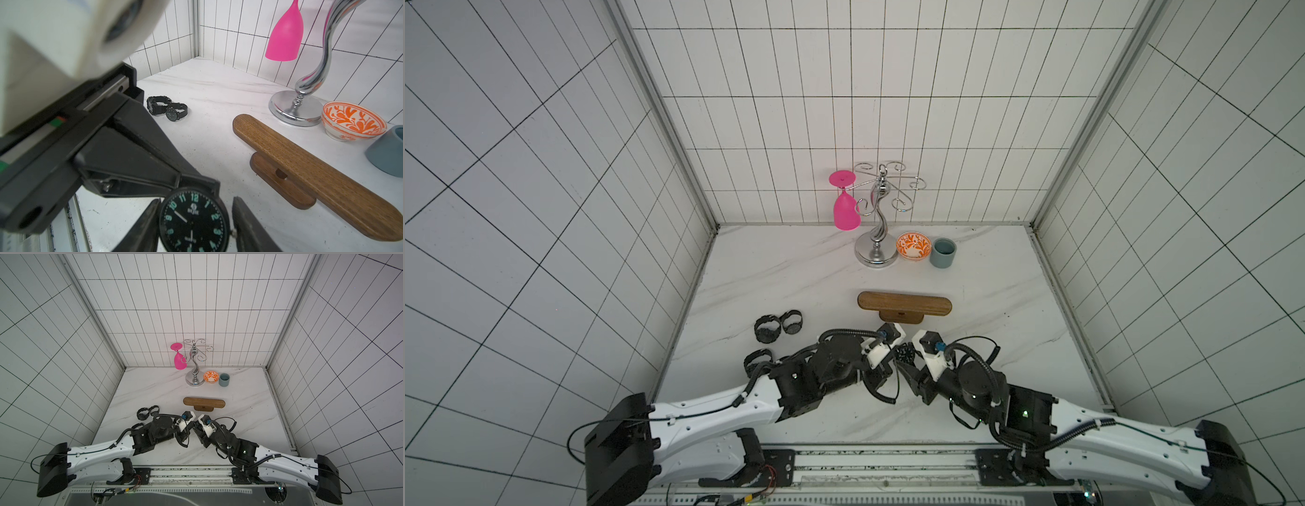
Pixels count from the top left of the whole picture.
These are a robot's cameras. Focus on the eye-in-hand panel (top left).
How far is the black watch at 192,220 from the end of the gripper fingers?
Roughly 2.4 centimetres.
